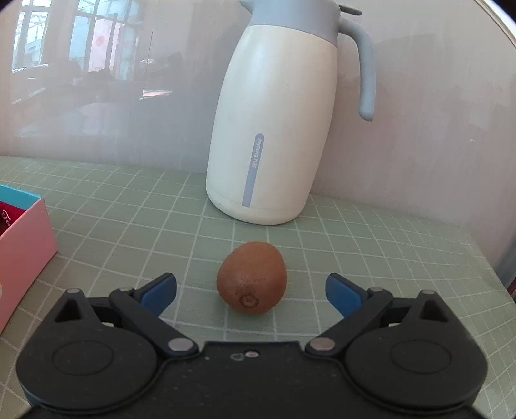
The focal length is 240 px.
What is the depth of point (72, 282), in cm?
14.9
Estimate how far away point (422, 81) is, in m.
0.27
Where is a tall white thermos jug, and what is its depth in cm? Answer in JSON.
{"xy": [274, 109], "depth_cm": 20.0}
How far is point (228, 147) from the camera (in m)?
0.23
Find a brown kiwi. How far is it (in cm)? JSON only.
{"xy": [251, 277], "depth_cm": 14.7}
